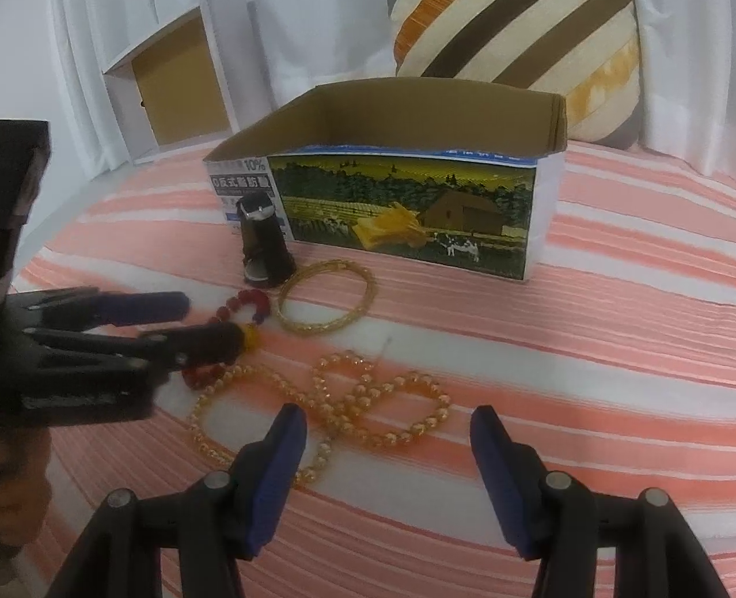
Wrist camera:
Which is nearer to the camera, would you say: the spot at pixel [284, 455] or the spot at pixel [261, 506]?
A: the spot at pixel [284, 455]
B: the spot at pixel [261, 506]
B
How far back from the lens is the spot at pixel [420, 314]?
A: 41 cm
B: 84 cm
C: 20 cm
C
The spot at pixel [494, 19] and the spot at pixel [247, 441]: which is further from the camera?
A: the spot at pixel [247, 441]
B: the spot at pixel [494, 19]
B
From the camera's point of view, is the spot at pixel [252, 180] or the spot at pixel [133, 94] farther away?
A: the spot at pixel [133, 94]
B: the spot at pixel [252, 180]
A
